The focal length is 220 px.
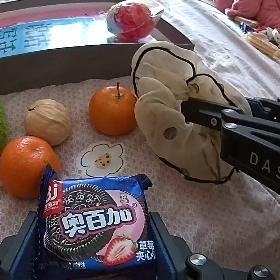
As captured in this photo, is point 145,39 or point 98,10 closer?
point 145,39

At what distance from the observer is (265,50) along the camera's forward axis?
16.49 inches

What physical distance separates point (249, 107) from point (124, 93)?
0.319 ft

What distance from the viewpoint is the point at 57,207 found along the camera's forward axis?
0.097 meters

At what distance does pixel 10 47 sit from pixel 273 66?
40.7 cm

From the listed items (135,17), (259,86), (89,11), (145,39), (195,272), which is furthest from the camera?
(89,11)

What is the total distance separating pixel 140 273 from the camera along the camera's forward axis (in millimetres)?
94

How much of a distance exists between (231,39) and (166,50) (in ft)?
1.015

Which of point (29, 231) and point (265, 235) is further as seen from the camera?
point (265, 235)

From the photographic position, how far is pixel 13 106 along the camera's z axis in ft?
0.520

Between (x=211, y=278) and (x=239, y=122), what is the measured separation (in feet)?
0.268

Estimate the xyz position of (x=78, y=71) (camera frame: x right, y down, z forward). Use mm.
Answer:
(-53, -63, 189)

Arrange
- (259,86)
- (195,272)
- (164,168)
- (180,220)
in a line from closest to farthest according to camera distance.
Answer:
(195,272) < (180,220) < (164,168) < (259,86)

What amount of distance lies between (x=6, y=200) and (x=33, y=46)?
184 millimetres

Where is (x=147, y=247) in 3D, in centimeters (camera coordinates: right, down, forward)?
(0.5, 5.0, 9.4)

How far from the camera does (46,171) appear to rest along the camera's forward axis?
114mm

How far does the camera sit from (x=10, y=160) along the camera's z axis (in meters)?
0.112

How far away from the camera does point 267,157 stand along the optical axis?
8.6 cm

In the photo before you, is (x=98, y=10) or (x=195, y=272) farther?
(x=98, y=10)

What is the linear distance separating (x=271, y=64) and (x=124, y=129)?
0.327m

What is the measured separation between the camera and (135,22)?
0.221 metres

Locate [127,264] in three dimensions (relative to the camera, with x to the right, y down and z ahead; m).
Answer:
(-0.003, 0.055, 0.087)

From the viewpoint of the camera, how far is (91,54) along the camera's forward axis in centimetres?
18.0
